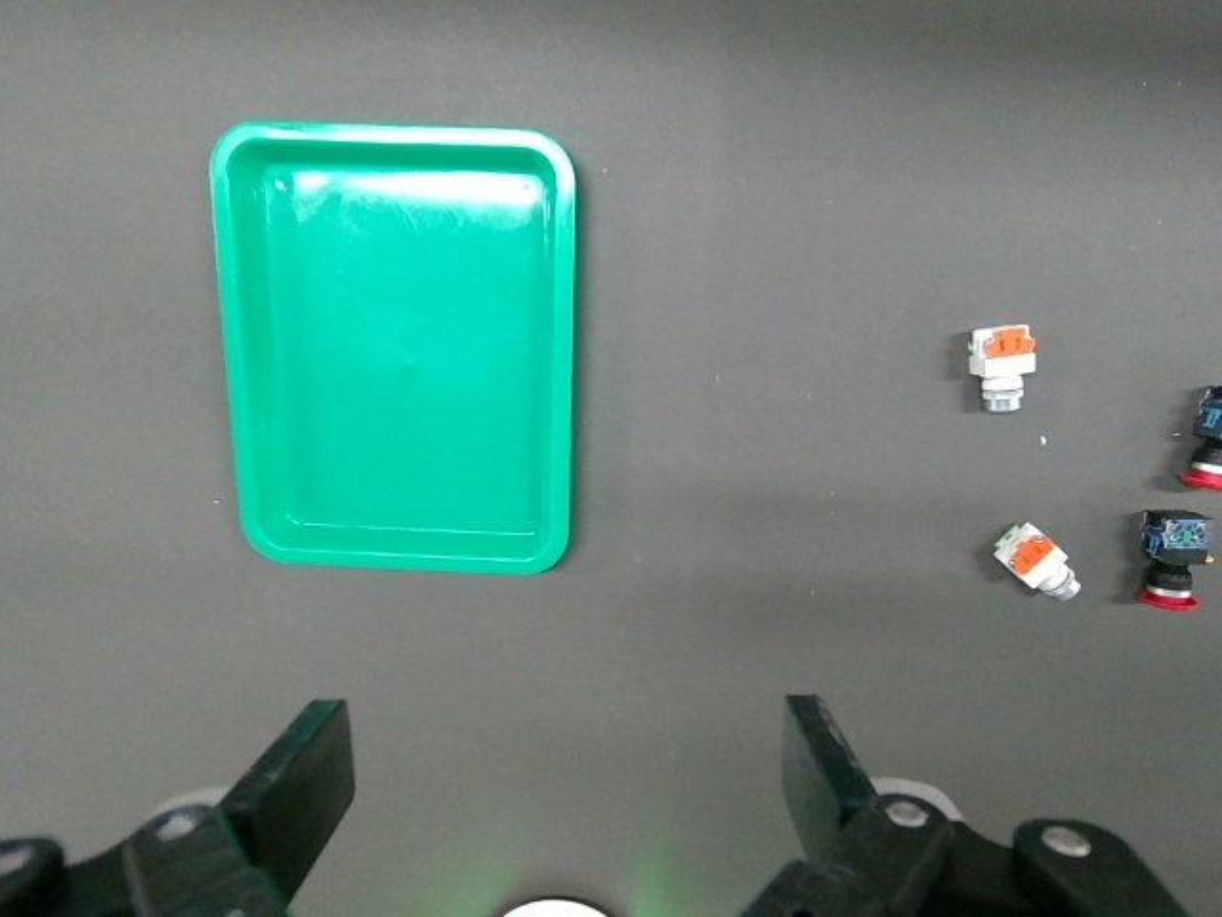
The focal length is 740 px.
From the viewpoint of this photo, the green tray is fifty-six centimetres away.
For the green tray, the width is twenty-seven centimetres.
